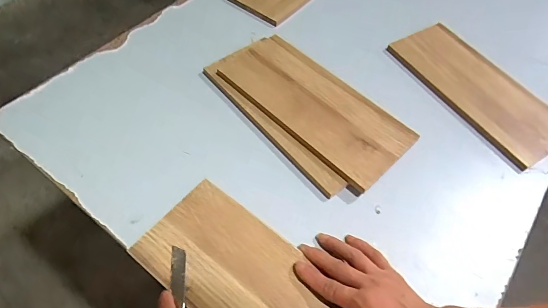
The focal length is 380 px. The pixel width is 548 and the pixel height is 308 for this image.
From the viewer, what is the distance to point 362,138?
1.766 ft

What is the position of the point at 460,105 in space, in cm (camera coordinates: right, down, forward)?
(29.6, -7.7, 60.1)

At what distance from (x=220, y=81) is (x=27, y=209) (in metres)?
1.21

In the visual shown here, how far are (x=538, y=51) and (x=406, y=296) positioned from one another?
1.44 meters

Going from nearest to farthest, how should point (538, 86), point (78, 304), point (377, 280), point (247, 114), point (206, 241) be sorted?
point (377, 280), point (206, 241), point (247, 114), point (78, 304), point (538, 86)

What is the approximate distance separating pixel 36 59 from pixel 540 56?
236.0cm

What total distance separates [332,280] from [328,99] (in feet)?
0.90

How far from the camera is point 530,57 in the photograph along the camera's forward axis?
1.44m

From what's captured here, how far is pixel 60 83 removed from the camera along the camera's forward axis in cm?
61.5

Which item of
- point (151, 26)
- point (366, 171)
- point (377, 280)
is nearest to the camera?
point (377, 280)

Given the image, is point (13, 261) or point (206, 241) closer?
point (206, 241)

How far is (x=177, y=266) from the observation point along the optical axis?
0.43 metres

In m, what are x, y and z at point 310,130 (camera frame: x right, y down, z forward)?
(0.052, -0.033, 0.538)

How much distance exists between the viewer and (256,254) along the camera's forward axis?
1.460ft

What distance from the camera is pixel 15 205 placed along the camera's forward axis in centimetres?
141.9

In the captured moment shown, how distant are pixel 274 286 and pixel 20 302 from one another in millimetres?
1258

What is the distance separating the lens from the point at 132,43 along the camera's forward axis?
0.68 metres

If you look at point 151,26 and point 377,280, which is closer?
point 377,280

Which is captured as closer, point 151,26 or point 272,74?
point 272,74

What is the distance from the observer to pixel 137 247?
0.45 m

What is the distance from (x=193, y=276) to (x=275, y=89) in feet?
0.97

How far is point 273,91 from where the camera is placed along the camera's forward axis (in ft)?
1.90

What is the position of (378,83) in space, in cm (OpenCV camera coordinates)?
(18.2, -12.2, 65.8)
